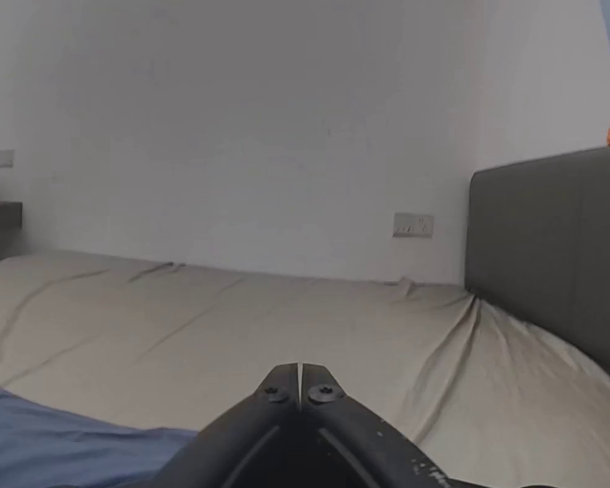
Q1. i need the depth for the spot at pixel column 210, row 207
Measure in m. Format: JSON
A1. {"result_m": 1.45}

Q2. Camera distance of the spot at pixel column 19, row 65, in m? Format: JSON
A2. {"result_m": 1.38}

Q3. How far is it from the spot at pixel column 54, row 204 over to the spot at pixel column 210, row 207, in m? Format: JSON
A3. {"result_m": 0.87}

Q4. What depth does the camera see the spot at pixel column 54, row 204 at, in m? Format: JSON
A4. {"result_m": 1.47}

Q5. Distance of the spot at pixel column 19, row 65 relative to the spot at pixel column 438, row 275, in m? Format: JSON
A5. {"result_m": 2.52}

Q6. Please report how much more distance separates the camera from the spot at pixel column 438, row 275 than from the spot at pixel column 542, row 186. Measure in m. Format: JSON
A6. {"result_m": 0.62}

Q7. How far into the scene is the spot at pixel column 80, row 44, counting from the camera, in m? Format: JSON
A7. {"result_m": 1.36}

